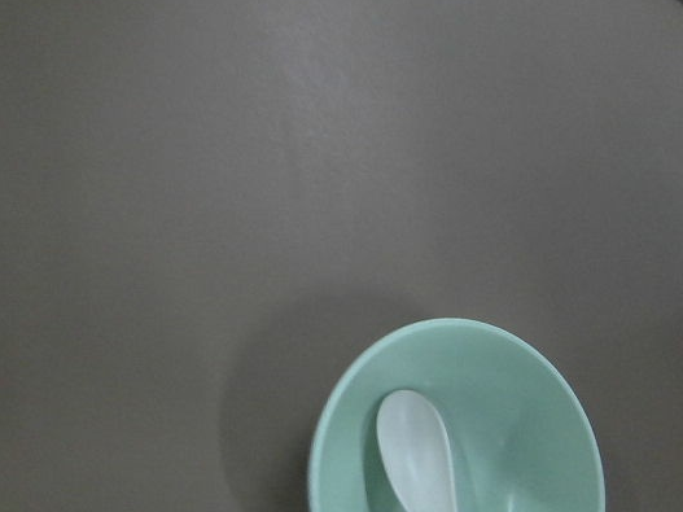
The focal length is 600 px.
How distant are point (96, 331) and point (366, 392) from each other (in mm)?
122

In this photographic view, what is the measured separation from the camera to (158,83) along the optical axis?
30.8 cm

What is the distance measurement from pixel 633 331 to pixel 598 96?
0.518ft

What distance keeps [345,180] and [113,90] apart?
12.3 centimetres

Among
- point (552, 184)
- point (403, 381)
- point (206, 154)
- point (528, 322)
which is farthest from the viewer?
point (552, 184)

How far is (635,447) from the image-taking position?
0.337 meters

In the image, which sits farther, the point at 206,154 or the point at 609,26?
the point at 609,26

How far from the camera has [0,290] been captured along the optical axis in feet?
0.851

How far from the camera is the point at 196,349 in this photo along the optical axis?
10.92 inches

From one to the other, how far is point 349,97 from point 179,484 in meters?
0.218

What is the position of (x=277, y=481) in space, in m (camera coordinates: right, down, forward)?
(-0.029, 0.103, 0.272)

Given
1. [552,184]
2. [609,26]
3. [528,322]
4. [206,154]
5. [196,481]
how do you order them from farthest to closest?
[609,26] → [552,184] → [528,322] → [206,154] → [196,481]

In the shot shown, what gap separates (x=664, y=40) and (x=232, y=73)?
0.321 m

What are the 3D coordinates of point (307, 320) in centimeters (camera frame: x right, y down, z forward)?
(-1.7, 3.2, 29.8)

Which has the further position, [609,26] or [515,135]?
[609,26]

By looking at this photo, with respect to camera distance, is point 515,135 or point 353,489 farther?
point 515,135

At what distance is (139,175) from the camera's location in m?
0.292

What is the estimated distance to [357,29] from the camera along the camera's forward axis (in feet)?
1.167

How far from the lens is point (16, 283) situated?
262 mm

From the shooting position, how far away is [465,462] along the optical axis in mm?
294

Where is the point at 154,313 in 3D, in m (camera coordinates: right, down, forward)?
(-0.085, 0.026, 0.276)

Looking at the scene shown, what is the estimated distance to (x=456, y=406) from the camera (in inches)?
11.52

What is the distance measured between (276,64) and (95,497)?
0.758 feet
